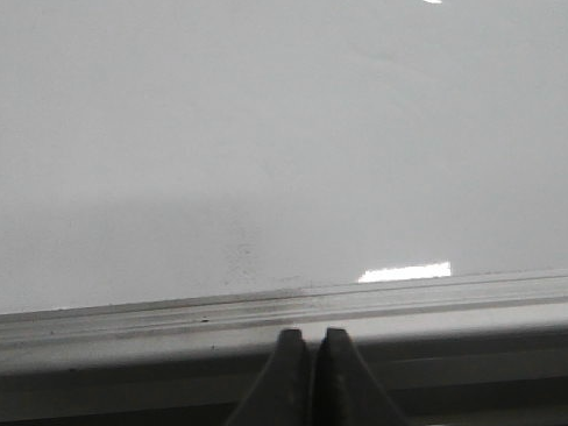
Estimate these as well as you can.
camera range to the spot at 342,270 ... 18.3cm
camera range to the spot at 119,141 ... 19.0cm
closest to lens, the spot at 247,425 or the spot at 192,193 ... The spot at 247,425
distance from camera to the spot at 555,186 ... 18.1cm
